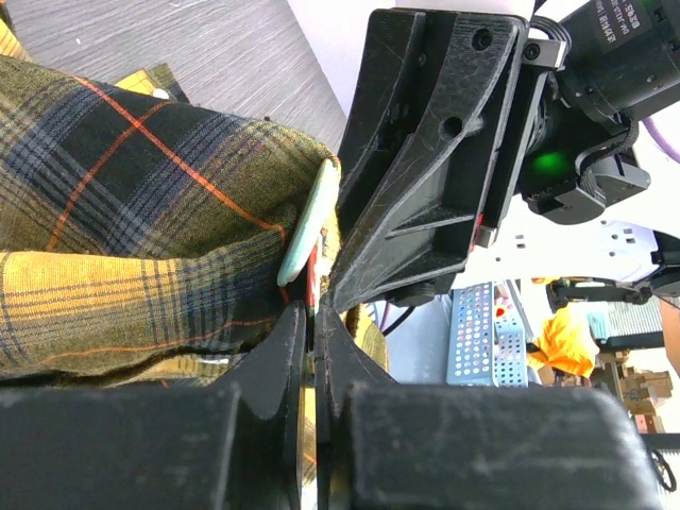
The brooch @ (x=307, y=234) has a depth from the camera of 13.2 cm.
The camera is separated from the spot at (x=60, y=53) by 31.3 cm.
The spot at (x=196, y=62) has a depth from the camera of 43.7 cm.
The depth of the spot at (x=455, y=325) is 87.8 cm.
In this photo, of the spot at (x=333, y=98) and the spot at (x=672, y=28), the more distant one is the spot at (x=333, y=98).
